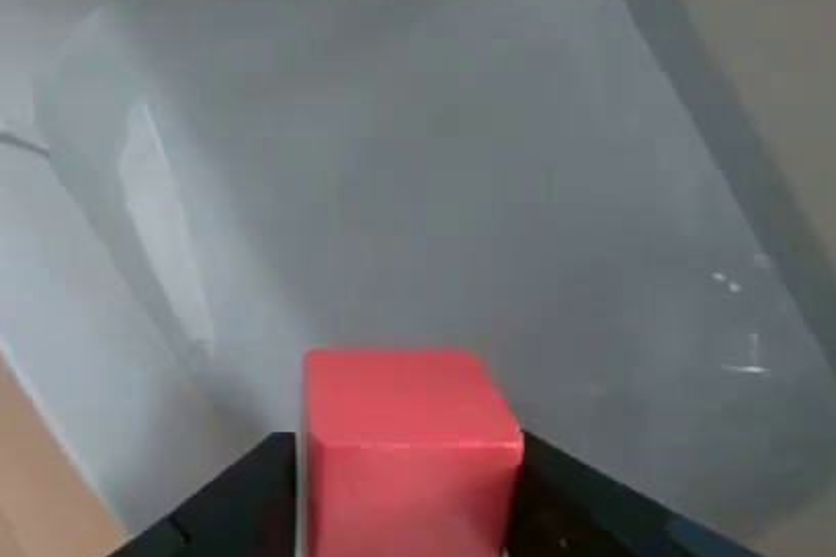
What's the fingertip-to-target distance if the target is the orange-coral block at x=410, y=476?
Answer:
That's about 1.9cm.
